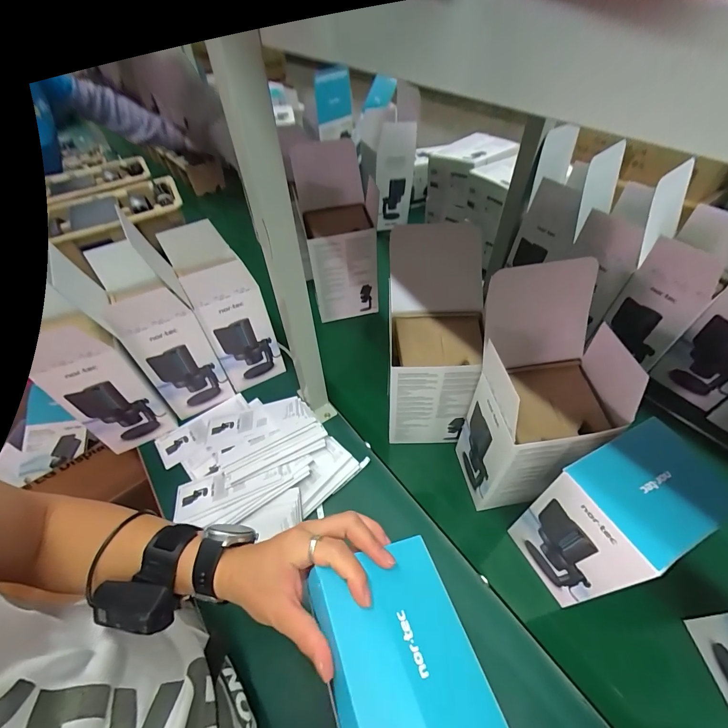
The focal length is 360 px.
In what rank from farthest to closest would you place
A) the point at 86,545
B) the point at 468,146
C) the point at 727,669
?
1. the point at 468,146
2. the point at 727,669
3. the point at 86,545

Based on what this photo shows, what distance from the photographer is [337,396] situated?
83.7 cm

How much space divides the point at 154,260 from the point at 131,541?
465 millimetres

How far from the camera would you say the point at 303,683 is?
1.513 feet

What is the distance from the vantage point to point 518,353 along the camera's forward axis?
19.77 inches

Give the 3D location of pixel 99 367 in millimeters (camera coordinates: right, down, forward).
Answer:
(-393, 5, 533)

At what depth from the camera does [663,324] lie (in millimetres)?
609

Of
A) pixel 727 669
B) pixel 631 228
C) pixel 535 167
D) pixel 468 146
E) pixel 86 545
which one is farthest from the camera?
pixel 468 146

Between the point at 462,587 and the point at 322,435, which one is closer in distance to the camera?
the point at 462,587

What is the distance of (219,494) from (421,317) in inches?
17.42

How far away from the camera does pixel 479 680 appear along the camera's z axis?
273 millimetres

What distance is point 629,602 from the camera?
636 millimetres

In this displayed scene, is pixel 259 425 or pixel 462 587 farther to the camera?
pixel 259 425

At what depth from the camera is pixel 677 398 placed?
712mm

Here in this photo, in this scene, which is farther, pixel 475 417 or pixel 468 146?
pixel 468 146

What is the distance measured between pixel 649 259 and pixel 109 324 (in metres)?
0.832

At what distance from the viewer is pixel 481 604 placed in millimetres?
520

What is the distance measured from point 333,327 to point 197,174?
0.921 metres

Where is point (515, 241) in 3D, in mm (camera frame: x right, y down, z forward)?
(332, -269, 786)

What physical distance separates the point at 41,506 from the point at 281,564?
0.243m

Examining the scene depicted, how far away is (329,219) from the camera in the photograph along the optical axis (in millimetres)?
801

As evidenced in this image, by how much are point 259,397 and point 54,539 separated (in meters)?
0.431

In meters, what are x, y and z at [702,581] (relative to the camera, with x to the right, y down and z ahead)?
(0.534, 0.344, 0.568)
